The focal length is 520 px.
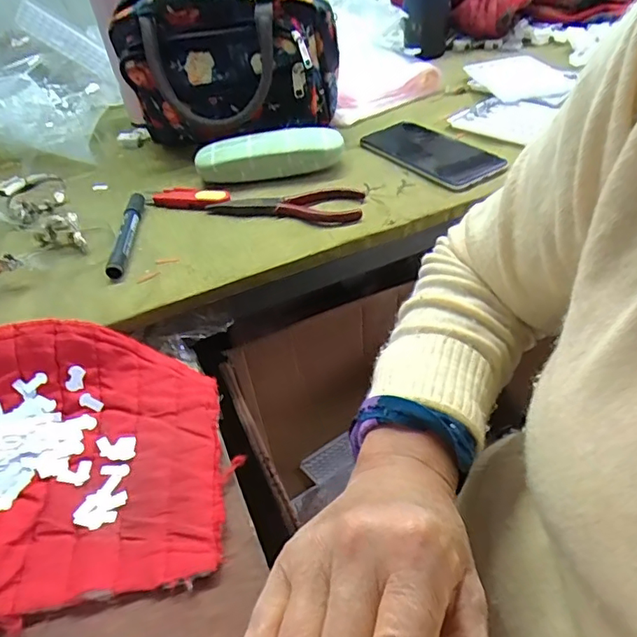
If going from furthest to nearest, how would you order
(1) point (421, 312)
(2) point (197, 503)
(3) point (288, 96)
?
(3) point (288, 96) > (1) point (421, 312) > (2) point (197, 503)

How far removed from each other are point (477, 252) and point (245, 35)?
38.4cm

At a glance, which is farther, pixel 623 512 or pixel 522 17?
pixel 522 17

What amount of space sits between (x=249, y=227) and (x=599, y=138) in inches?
12.48

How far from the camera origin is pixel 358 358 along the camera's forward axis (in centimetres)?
84.1

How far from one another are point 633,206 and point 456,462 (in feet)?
0.48

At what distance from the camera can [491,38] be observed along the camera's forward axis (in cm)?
83.6

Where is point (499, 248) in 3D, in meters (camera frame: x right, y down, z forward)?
(0.117, -0.045, 0.337)

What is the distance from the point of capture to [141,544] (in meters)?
0.31

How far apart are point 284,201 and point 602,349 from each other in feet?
1.14

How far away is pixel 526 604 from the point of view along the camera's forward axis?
0.940ft

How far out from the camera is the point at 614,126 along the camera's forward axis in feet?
0.76

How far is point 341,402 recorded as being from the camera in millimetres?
891

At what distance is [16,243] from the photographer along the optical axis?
0.52 metres

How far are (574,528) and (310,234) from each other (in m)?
0.32

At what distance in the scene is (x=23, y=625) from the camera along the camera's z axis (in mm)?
287

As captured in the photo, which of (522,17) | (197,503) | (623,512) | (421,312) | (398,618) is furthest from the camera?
(522,17)

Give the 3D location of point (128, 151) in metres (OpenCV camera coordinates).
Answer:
(-0.248, -0.217, 0.680)

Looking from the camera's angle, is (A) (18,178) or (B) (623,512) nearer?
(B) (623,512)

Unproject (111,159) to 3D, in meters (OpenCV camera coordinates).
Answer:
(-0.265, -0.204, 0.669)

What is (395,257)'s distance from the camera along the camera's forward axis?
1.938ft

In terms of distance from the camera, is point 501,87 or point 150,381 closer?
point 150,381

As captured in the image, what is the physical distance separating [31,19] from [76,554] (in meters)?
0.77
